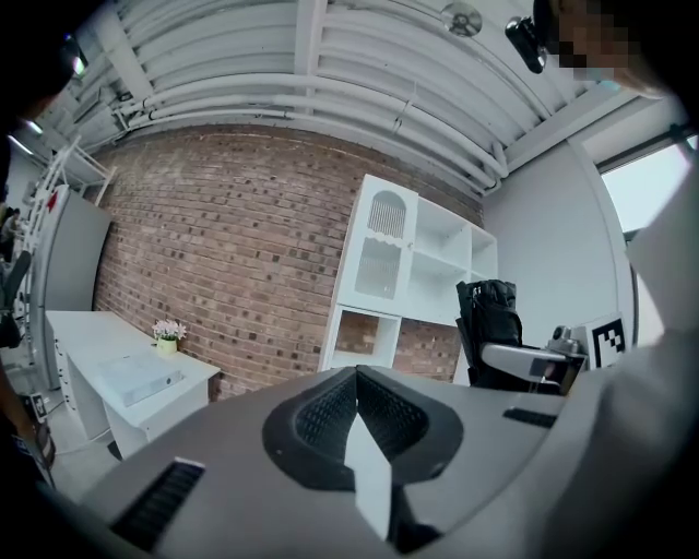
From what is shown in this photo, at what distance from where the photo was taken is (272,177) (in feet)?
3.080

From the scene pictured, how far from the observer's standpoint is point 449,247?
0.985 meters

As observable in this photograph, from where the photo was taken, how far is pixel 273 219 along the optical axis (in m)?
0.916

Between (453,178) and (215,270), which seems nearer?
(215,270)

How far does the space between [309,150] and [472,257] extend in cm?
143.3

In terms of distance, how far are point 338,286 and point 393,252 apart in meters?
0.291

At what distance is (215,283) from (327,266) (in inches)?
26.50

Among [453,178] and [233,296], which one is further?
[453,178]

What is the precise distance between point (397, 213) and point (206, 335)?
1.245 m

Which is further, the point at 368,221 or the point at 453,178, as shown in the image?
the point at 453,178

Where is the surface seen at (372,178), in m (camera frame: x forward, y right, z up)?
(0.733, 0.113, 0.498)

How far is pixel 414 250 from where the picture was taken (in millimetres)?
743

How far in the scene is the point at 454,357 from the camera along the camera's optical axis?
108.3 cm

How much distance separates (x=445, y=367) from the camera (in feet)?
3.465

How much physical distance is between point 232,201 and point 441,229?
1.386 m

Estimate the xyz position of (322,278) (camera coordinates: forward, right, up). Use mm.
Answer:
(943, -158, 3)

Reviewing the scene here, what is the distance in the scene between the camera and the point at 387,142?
1.006 m

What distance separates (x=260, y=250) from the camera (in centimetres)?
88.3

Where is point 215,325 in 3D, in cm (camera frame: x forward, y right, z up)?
(77.9, -77.6, -26.9)

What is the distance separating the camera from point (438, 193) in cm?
121.7

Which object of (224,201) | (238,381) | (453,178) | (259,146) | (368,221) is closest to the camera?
(368,221)

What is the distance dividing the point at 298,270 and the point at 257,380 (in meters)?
0.697

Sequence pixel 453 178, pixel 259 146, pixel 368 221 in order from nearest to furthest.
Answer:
pixel 368 221 → pixel 259 146 → pixel 453 178
